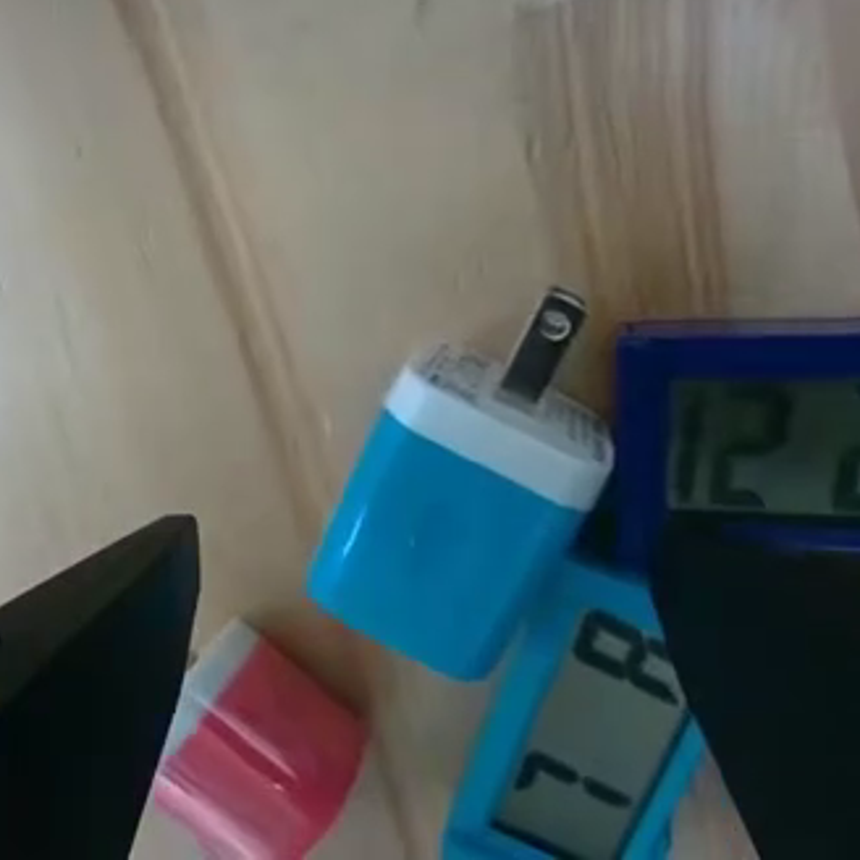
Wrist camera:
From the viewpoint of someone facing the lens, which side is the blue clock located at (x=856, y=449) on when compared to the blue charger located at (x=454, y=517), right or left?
left
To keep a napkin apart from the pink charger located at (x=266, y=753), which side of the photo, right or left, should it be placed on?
right
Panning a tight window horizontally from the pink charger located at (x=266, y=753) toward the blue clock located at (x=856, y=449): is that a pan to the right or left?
right
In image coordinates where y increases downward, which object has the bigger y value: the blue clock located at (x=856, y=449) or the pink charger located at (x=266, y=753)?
the pink charger
